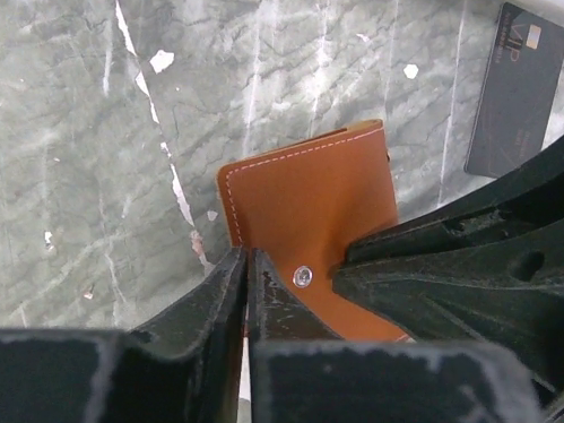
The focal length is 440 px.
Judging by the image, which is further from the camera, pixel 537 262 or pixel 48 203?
pixel 48 203

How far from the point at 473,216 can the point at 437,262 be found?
0.064ft

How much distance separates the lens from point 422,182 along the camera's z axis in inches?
8.56

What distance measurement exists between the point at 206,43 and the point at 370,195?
8.8 cm

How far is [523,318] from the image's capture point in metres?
0.14

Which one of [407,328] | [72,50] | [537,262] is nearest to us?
[537,262]

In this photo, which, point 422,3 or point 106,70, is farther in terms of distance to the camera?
point 422,3

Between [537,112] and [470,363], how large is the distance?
0.25 m

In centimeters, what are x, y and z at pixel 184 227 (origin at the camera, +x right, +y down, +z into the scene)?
(-3.8, 0.6, 17.0)

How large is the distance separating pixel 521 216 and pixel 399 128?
82 mm

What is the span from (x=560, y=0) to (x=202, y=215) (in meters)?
0.17

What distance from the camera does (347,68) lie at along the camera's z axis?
187mm

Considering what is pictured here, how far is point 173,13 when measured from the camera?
0.15 m

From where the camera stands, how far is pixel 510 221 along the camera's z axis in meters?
0.14

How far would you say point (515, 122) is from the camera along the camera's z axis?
9.33 inches

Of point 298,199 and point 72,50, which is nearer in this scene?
point 72,50

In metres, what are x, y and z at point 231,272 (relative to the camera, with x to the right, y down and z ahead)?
(-0.013, 0.016, 0.116)

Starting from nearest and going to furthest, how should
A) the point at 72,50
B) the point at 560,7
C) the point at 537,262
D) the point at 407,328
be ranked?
the point at 537,262
the point at 72,50
the point at 407,328
the point at 560,7

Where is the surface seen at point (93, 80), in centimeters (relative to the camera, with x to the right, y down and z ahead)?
(-6.4, -4.4, 14.6)

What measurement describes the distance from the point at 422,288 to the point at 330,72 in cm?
9.4

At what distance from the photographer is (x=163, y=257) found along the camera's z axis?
16.9cm

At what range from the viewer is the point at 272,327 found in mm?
83

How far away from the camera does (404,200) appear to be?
215 millimetres
